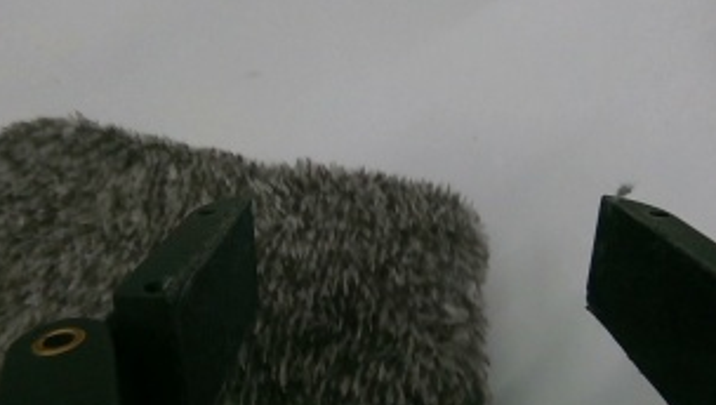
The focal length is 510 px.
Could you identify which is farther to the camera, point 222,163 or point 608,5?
point 608,5

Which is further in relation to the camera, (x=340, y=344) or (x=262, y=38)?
(x=262, y=38)

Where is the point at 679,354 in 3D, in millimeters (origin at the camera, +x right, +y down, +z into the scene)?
(47, 22, 73)

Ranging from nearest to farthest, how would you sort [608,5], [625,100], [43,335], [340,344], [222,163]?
[43,335], [340,344], [222,163], [625,100], [608,5]

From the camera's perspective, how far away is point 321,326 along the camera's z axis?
107 millimetres

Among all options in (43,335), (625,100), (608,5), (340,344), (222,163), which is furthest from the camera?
(608,5)

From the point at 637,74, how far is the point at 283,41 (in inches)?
5.03

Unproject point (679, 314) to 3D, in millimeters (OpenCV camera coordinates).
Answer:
(47, 17, 73)

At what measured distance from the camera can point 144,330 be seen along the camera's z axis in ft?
0.214

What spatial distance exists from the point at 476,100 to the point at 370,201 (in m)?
0.073

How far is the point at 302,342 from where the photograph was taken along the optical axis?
10.7 centimetres

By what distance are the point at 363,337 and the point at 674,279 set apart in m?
0.058

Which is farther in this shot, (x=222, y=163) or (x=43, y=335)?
(x=222, y=163)

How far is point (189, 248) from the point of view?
7.6cm

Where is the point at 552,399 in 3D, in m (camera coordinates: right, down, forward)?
(0.048, 0.048, 0.124)

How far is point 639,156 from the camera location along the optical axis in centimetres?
15.6

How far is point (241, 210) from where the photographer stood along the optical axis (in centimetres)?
8.9

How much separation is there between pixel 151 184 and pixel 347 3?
11.2 cm

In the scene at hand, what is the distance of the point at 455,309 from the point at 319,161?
73mm

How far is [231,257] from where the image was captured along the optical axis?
0.083 m

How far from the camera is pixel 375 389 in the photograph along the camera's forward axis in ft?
0.335

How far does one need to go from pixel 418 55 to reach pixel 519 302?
0.316 ft

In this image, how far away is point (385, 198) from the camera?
0.396ft
